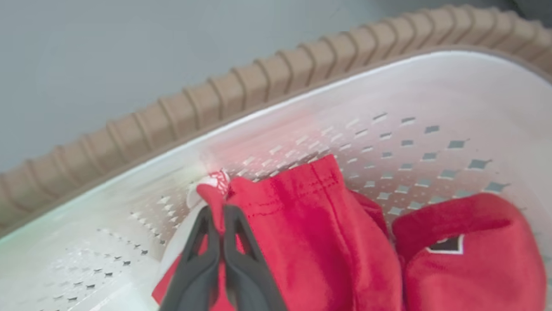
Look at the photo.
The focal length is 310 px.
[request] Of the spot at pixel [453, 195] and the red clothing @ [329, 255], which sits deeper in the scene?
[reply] the spot at pixel [453, 195]
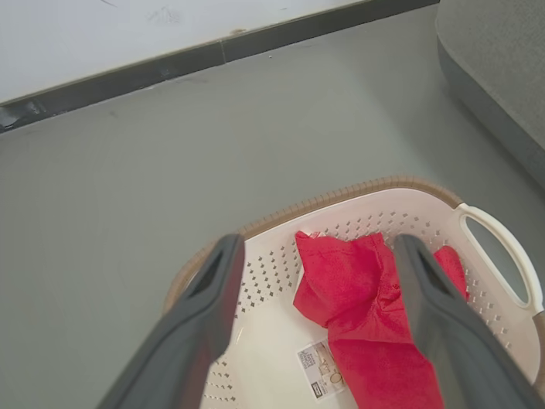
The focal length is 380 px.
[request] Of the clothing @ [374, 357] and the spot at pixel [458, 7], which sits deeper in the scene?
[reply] the spot at pixel [458, 7]
